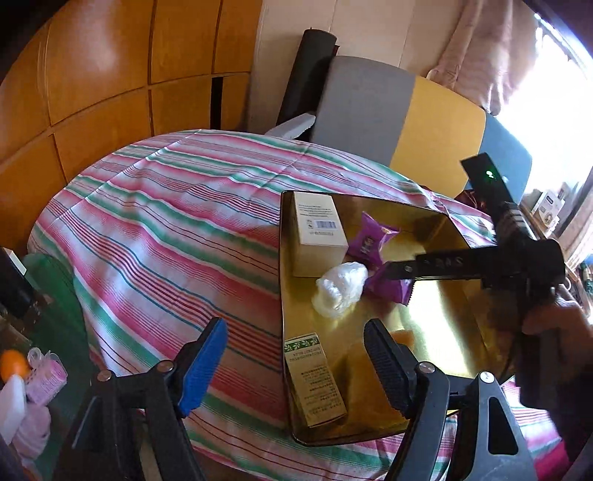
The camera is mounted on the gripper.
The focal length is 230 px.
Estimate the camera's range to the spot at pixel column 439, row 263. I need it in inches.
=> Around 5.4 inches.
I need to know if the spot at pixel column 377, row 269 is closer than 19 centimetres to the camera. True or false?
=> false
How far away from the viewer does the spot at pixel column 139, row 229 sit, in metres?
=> I'd say 0.259 metres.
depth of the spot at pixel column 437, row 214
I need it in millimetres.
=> The depth is 316 millimetres.
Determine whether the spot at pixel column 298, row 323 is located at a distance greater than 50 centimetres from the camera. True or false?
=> false
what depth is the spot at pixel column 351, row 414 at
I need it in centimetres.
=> Its depth is about 12.8 centimetres.
